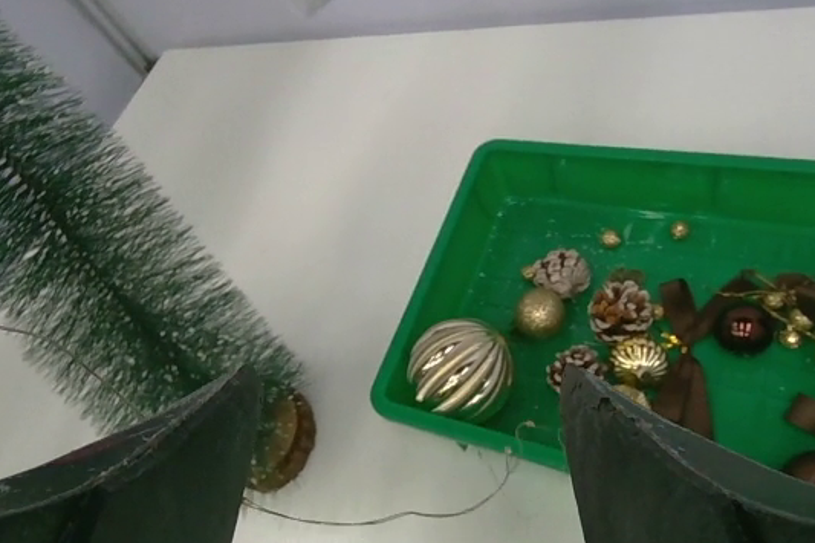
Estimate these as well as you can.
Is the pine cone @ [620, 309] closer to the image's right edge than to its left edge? Yes.
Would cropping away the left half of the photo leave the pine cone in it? Yes.
